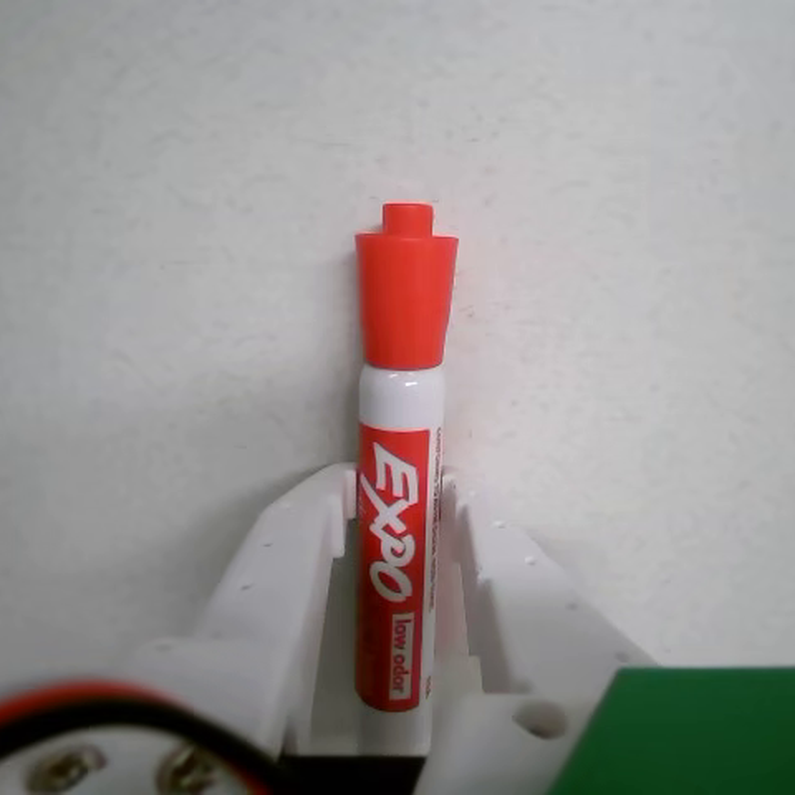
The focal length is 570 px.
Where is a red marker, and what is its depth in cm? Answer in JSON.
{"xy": [403, 264], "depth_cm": 11.8}
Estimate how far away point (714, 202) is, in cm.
13.4
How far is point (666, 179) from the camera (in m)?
0.13
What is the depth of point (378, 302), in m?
0.12
